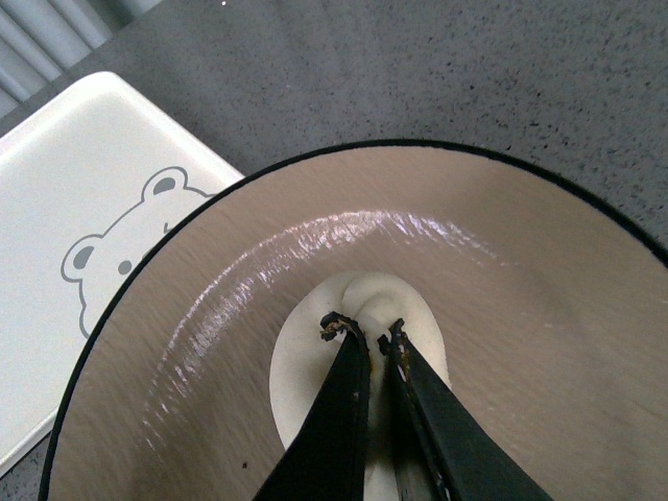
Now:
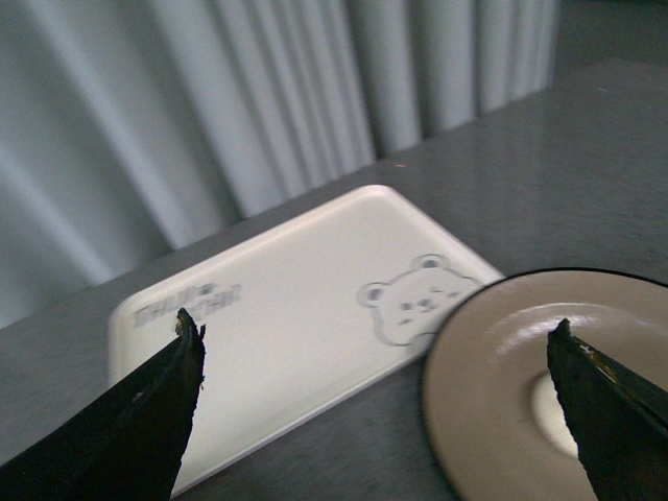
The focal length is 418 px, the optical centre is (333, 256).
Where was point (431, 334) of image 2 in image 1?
hidden
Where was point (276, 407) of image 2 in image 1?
out of view
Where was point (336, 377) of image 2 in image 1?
[11, 425]
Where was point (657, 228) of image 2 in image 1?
[468, 48]
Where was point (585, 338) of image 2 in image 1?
[351, 272]
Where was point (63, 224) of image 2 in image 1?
out of view
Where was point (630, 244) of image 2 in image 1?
[434, 83]
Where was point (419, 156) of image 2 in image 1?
[164, 15]
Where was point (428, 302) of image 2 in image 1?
hidden
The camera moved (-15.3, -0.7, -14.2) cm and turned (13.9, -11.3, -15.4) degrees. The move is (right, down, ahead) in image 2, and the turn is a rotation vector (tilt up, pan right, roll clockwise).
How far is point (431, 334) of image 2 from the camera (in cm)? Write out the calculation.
Same point in image 1: hidden, so can't triangulate
Estimated depth ~ 37.6 cm
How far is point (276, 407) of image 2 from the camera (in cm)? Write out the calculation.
Same point in image 1: out of view, so can't triangulate
Estimated depth ~ 35.9 cm
